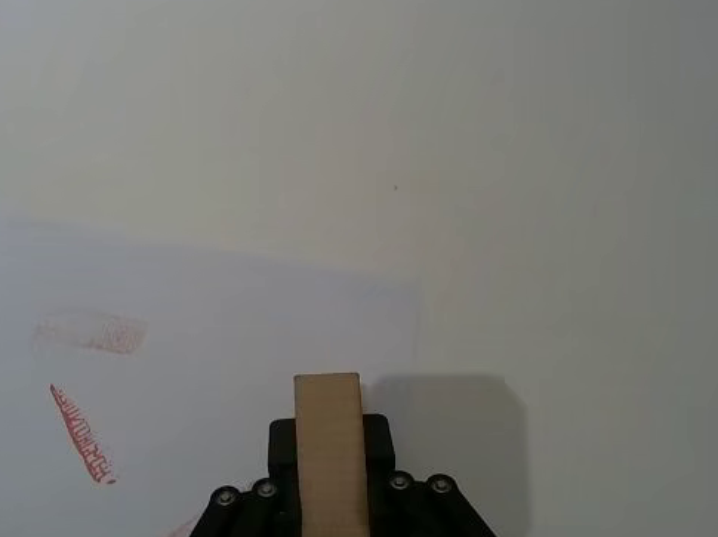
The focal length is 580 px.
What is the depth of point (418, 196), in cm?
20.0
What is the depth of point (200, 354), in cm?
18.7
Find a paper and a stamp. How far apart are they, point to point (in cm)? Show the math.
Paper: at (56, 388), depth ≈ 18.5 cm
Stamp: at (99, 469), depth ≈ 17.9 cm
Gap across the image ≈ 2.9 cm
Depth gap = 18.5 − 17.9 = 0.6 cm
Distance = √(gap across the image² + depth gap²) = √(2.9² + 0.6²) = 3.0 cm
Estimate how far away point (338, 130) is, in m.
0.21
